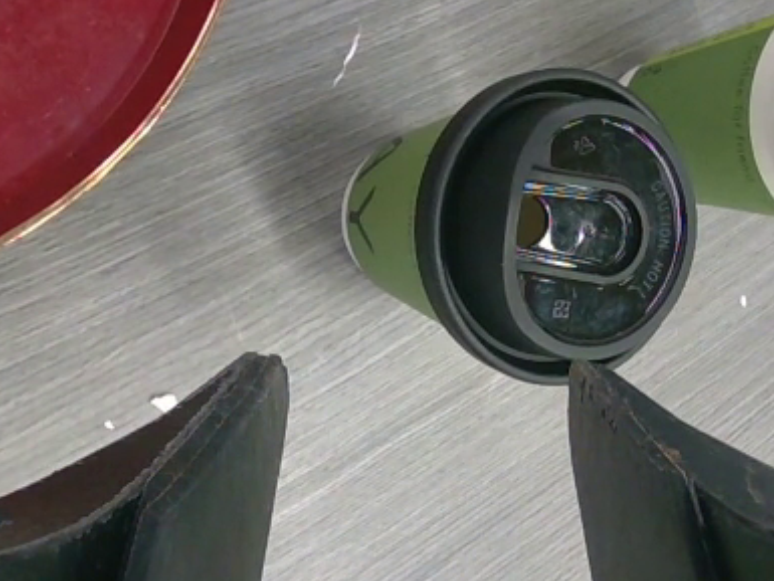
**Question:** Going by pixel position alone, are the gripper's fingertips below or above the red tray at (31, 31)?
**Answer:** below

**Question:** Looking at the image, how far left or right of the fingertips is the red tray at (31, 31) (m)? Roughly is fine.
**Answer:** left 0.13 m

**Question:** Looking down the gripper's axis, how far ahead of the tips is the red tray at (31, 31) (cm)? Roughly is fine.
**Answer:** 14 cm

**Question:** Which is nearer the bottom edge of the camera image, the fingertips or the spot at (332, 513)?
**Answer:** the spot at (332, 513)

